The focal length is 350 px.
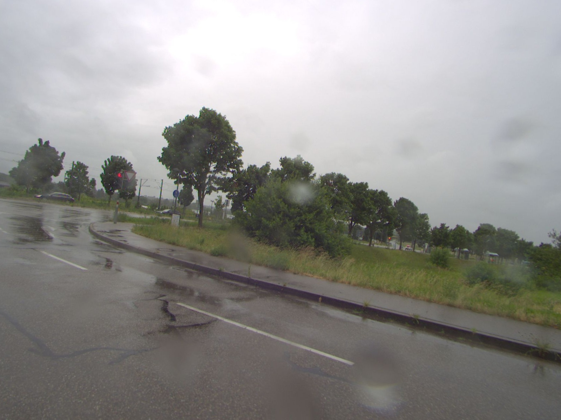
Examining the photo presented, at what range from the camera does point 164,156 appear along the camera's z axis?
26.9 metres

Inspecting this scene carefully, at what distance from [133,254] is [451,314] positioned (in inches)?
364

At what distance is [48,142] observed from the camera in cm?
5326

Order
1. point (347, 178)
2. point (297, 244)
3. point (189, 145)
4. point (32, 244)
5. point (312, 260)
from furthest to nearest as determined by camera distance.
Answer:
1. point (347, 178)
2. point (189, 145)
3. point (297, 244)
4. point (312, 260)
5. point (32, 244)

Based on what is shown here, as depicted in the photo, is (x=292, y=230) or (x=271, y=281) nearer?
(x=271, y=281)

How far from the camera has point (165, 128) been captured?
27223 millimetres

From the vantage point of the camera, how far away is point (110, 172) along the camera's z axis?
195 feet

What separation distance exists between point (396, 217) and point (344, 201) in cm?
3430

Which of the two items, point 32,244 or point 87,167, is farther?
point 87,167

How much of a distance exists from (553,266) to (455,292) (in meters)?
28.8

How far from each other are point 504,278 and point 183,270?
40.8 m

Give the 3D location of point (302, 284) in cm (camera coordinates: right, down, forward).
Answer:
(56, 184, 890)

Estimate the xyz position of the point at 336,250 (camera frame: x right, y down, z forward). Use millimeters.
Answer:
(3850, 2697, 23880)

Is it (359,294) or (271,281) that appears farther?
(271,281)

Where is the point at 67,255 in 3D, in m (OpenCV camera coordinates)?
(-5.65, 1.16, 8.94)

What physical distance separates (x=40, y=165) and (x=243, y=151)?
41.2 meters

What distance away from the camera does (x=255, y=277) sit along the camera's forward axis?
358 inches

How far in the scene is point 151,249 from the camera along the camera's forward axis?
469 inches

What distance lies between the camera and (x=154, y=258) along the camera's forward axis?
1098 centimetres

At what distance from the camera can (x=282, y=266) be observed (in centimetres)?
1092

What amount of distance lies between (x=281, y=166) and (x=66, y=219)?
26.6m

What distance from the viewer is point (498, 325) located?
7.13m

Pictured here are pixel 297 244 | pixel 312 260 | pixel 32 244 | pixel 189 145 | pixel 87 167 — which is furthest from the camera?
pixel 87 167
